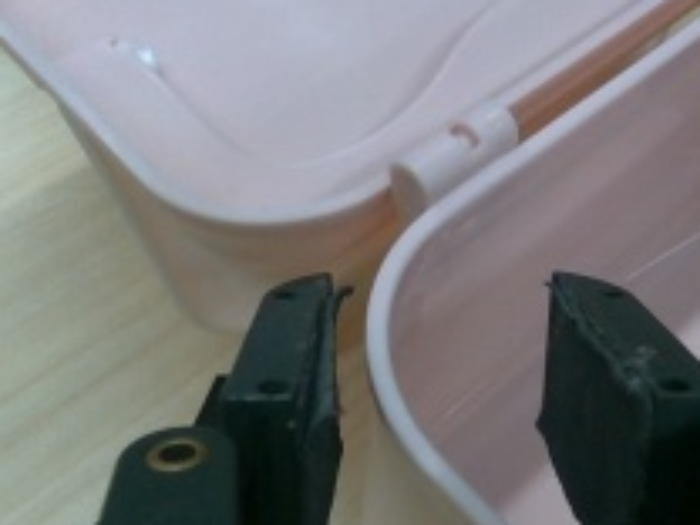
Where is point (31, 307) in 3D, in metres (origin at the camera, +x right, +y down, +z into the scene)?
(-0.100, 0.014, 0.236)

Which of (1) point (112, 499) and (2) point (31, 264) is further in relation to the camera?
(2) point (31, 264)

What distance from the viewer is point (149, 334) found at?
231 millimetres

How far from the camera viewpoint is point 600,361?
7.9cm

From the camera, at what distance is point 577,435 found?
0.087 metres

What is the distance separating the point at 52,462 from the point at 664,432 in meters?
0.187

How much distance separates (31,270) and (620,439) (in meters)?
0.214

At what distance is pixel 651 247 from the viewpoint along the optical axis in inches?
9.38

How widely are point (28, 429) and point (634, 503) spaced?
189 millimetres

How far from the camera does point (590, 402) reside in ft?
0.269

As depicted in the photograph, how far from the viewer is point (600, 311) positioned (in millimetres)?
87

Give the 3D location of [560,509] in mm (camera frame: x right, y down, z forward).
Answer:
(59, 69, 199)

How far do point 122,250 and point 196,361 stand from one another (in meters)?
0.049

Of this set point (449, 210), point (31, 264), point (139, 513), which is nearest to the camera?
point (139, 513)

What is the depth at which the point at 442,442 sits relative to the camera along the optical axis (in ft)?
0.687

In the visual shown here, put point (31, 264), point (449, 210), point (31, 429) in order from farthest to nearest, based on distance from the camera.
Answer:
point (31, 264) → point (31, 429) → point (449, 210)

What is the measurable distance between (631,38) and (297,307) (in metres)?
0.103

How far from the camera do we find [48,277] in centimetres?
24.2

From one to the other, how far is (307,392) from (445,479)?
0.074 feet

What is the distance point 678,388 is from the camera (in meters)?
0.070

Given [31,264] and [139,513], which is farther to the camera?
[31,264]

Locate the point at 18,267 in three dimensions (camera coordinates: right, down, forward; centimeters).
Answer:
(-10.8, 0.2, 24.3)
